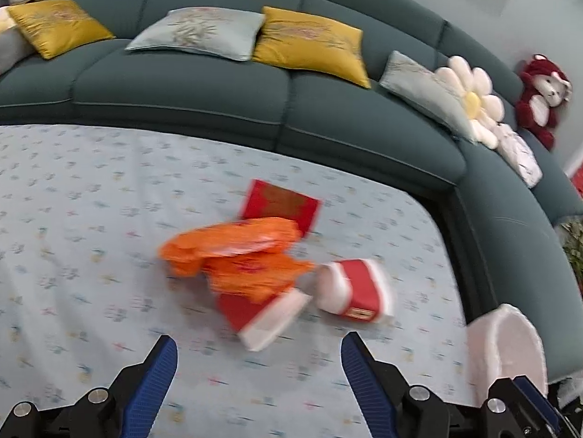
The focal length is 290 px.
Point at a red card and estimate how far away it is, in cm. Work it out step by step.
Location: (268, 200)
Opposite edges: (247, 197), (313, 220)
Apparent span = sqrt((313 - 247)^2 + (220 - 197)^2) = 70 px
Real span ≈ 8.8 cm
Distance from the camera = focal length * real span / apparent span = 290 * 8.8 / 70 = 36.5 cm
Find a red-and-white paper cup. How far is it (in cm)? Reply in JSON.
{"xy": [353, 288], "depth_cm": 29.4}
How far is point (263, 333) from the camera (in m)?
0.255
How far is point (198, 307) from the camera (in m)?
0.292
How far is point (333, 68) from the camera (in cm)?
80.2
